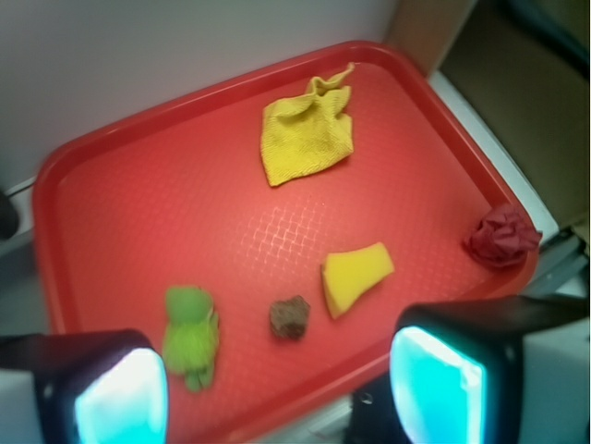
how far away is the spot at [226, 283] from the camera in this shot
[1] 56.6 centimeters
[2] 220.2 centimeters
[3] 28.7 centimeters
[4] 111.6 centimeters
3
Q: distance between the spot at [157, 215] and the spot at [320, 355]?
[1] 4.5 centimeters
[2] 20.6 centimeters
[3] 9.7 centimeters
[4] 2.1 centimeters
2
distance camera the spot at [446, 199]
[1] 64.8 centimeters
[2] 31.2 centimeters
2
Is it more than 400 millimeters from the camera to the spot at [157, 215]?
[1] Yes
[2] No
2
